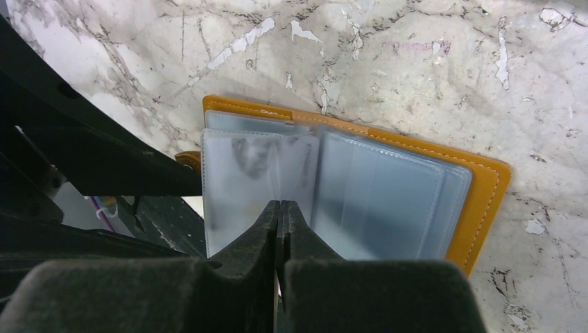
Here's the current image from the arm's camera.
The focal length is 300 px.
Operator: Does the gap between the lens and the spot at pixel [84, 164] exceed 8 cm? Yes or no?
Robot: yes
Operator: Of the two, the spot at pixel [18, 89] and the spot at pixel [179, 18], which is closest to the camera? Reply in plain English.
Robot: The spot at pixel [18, 89] is the nearer one.
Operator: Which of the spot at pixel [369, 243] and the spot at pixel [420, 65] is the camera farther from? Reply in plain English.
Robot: I think the spot at pixel [369, 243].
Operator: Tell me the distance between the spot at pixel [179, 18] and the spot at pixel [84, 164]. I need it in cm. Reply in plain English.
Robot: The distance is about 11.5 cm.
